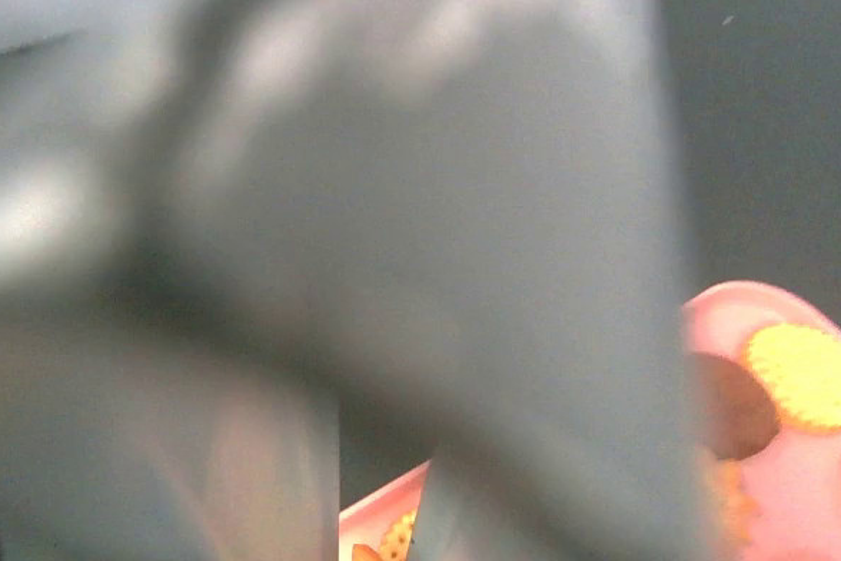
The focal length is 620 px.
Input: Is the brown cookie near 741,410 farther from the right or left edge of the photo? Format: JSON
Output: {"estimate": "left"}
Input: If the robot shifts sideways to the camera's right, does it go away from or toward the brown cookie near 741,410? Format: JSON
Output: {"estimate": "toward"}
